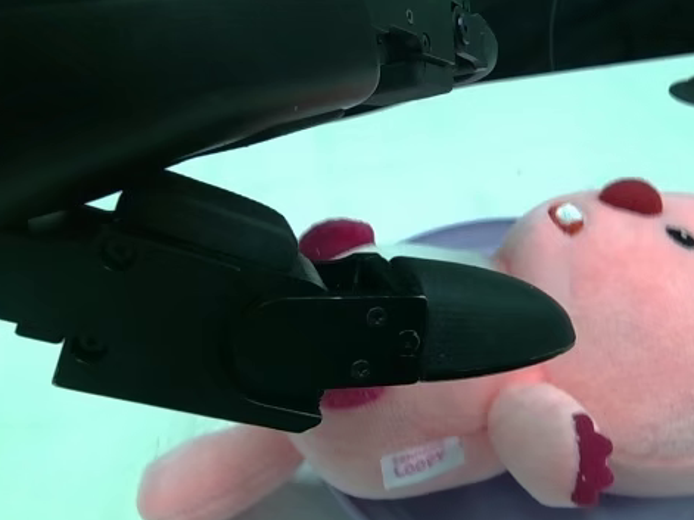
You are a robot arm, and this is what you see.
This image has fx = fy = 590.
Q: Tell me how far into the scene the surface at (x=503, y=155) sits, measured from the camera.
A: Roughly 44.3cm from the viewpoint.
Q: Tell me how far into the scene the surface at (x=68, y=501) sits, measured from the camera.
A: Roughly 25.5cm from the viewpoint.
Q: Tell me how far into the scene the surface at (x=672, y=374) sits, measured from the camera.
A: Roughly 16.1cm from the viewpoint.
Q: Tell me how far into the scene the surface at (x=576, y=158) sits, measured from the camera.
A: Roughly 42.9cm from the viewpoint.
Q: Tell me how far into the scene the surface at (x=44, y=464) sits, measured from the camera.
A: Roughly 27.0cm from the viewpoint.
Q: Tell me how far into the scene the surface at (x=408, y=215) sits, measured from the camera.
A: Roughly 39.5cm from the viewpoint.
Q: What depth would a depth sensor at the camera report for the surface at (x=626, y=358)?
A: That's 16.5cm.
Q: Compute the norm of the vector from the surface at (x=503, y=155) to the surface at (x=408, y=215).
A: Around 10.5cm.
